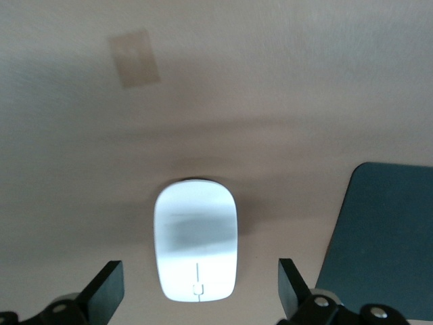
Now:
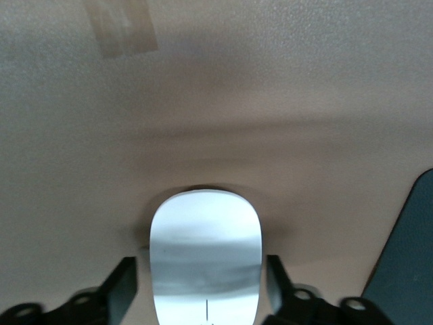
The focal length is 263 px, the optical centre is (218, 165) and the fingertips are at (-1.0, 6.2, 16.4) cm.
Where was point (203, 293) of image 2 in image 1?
[194, 256]
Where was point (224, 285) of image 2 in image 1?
[209, 252]
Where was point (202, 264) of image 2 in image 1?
[193, 234]
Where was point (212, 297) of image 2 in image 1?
[201, 260]
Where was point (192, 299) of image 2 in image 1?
[186, 262]
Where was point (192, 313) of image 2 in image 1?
[186, 274]
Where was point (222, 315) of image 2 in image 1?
[209, 276]
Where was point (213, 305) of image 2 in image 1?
[202, 266]
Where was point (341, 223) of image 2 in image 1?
[299, 205]
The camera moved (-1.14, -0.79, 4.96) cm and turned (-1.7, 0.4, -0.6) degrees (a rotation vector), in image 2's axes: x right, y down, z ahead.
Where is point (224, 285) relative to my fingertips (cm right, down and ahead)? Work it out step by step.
Same point in image 1: (209, 252)
Lens distortion: small
With the camera's turn undone = (209, 252) rotated by (1.7, -0.4, 0.6) degrees = (206, 243)
Disparity in y = 243 − 285 = -42 px
Pixels from centre = 243 − 165 = 78 px
Depth = (focal length × move down − pixels from centre × move ahead) ÷ disparity = (263 × (-0.79) − 78 × 4.96) ÷ (-42) = (-207.77 − 386.88) ÷ (-42) = -594.65 ÷ (-42) = 14.2 cm
Right of the camera = (x − centre x) × depth ÷ focal length = (224 − 218) × 14.2 ÷ 263 = 0.3 cm
Down from the camera = (y − centre y) × depth ÷ focal length = (285 − 165) × 14.2 ÷ 263 = 6.5 cm
From the fingertips = (right, down, depth) − fingertips = (0.3, 6.5, 14.2) − (-1.0, 6.2, 16.4) = (1.3, 0.3, -2.2) cm
Would closing now pinch that exact spot? yes
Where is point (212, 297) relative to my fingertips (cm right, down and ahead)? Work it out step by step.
Same point in image 1: (201, 260)
Lens distortion: small
With the camera's turn undone = (201, 260) rotated by (1.7, -0.4, 0.6) degrees = (198, 251)
Disparity in y = 251 − 297 = -46 px
Pixels from centre = 251 − 165 = 86 px
Depth = (focal length × move down − pixels from centre × move ahead) ÷ disparity = (263 × (-0.79) − 86 × 4.96) ÷ (-46) = (-207.77 − 426.56) ÷ (-46) = -634.33 ÷ (-46) = 13.8 cm
Right of the camera = (x − centre x) × depth ÷ focal length = (212 − 218) × 13.8 ÷ 263 = -0.3 cm
Down from the camera = (y − centre y) × depth ÷ focal length = (297 − 165) × 13.8 ÷ 263 = 6.9 cm
From the fingertips = (right, down, depth) − fingertips = (-0.3, 6.9, 13.8) − (-1.0, 6.2, 16.4) = (0.7, 0.7, -2.6) cm
Would closing now pinch that exact spot? maybe
